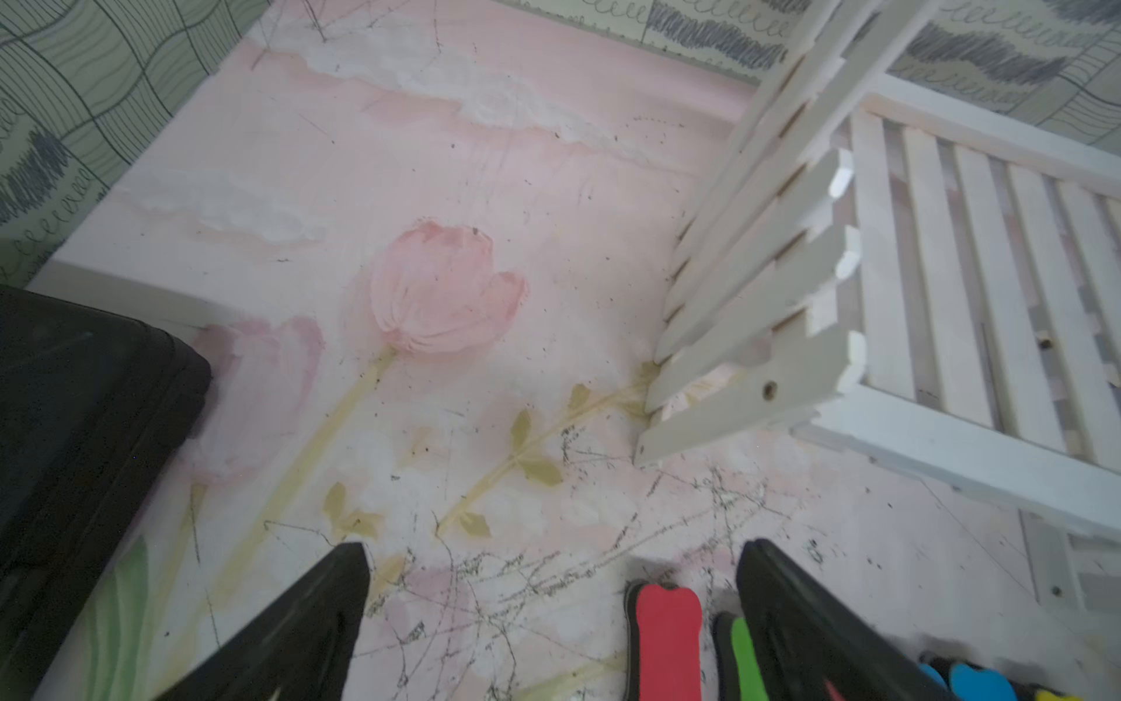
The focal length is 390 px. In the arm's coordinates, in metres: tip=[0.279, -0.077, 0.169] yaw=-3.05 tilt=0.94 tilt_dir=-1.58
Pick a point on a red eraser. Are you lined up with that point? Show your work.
Red eraser: pixel (665, 638)
Where the gripper would land if it went straight down: (517, 557)
Error right in the picture: about 0.078 m
Error up in the picture: about -0.035 m
Picture right, in the arm's axes = (cos(yaw), sin(yaw)) = (cos(-3.05), sin(-3.05)) = (-0.996, -0.091)
Picture up, in the arm's axes = (-sin(yaw), cos(yaw)) = (0.091, -0.996)
Move = error right * picture right + error up * picture up = 0.078 * (-0.996, -0.091) + (-0.035) * (0.091, -0.996) = (-0.081, 0.028) m
Target = tip + move = (0.279, -0.077) + (-0.081, 0.028) = (0.198, -0.049) m
Length of the move = sqrt((-0.081)^2 + 0.028^2) = 0.086 m
Lined up (within 0.02 m)? 0.086 >= 0.02, so no
